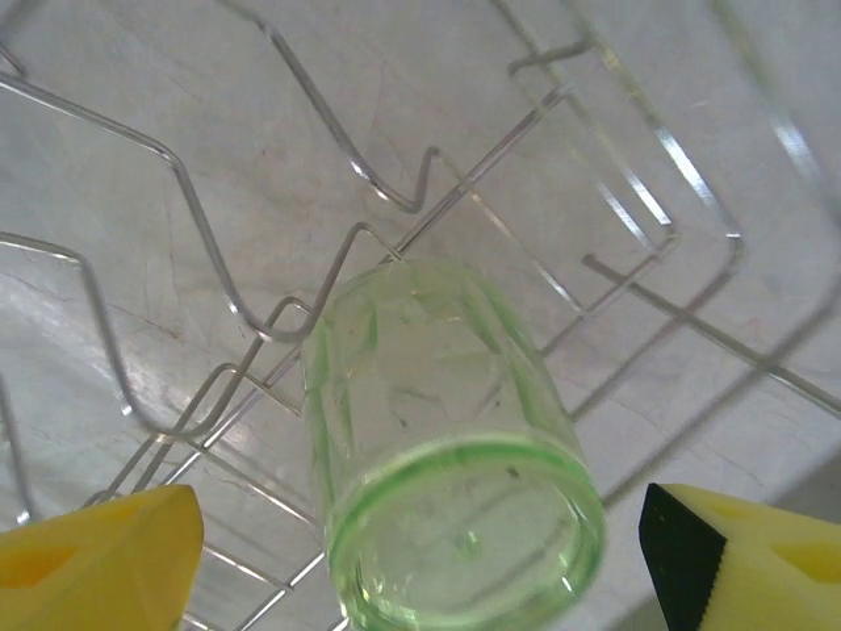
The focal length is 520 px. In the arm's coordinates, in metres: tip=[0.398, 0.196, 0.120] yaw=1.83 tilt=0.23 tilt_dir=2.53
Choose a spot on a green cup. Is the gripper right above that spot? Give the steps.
Green cup: pixel (447, 447)
Going straight down, the gripper lands at: (422, 510)
Gap right in the picture: about 0.005 m
Gap up in the picture: about 0.011 m
Picture right, in the arm's axes = (cos(yaw), sin(yaw)) = (cos(1.83), sin(1.83)) = (-0.256, 0.967)
Picture up, in the arm's axes = (-sin(yaw), cos(yaw)) = (-0.967, -0.256)
Move = gap right * picture right + gap up * picture up = 0.005 * (-0.256, 0.967) + 0.011 * (-0.967, -0.256) = (-0.012, 0.002) m
Target = tip + move = (0.398, 0.196) + (-0.012, 0.002) = (0.386, 0.198) m
Length of the move = sqrt((-0.012)^2 + 0.002^2) = 0.012 m
Lined up (within 0.02 m)? 0.012 < 0.02, so yes
